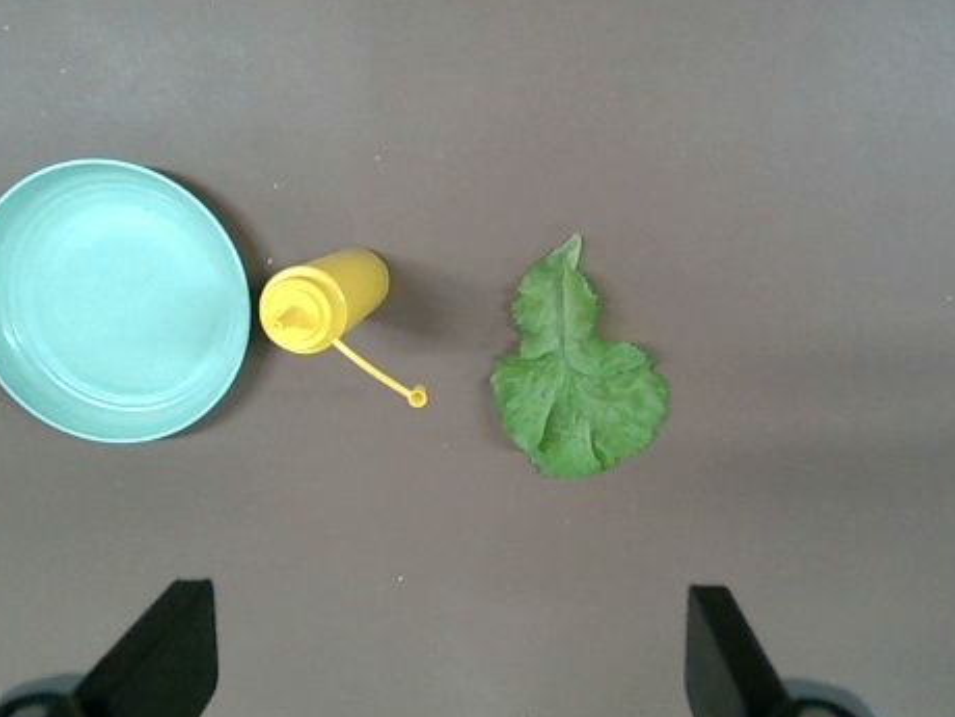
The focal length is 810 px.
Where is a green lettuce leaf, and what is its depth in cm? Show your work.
Location: (582, 400)
Edge pixels: (519, 294), (617, 460)
Apparent span = √((617 − 519)² + (460 − 294)²) = 193 px
Real span ≈ 13.9 cm
Depth = focal length × real span ÷ apparent span = 810 × 13.9 ÷ 193 = 58.3 cm
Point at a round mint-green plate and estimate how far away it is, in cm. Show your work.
Location: (106, 285)
Edge pixels: (107, 161), (107, 441)
Apparent span = 441 − 161 = 280 px
Real span ≈ 19.7 cm
Depth = focal length × real span ÷ apparent span = 810 × 19.7 ÷ 280 = 57.0 cm
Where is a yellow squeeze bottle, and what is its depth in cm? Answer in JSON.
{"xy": [320, 298], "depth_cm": 41.7}
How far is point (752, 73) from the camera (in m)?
0.53
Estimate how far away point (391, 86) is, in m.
0.54
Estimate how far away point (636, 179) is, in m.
0.55
